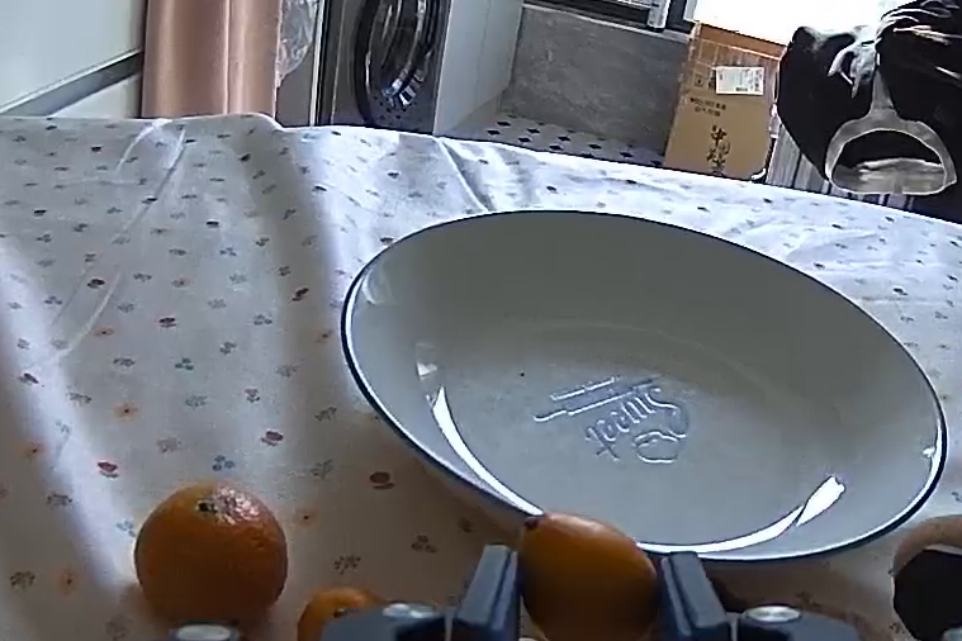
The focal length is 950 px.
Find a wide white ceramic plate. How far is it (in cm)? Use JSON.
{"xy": [657, 380], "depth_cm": 35.6}
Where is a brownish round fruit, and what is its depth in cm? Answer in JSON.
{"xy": [213, 546], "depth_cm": 21.2}
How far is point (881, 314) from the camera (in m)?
0.46
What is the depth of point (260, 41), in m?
1.25
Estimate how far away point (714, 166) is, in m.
2.55
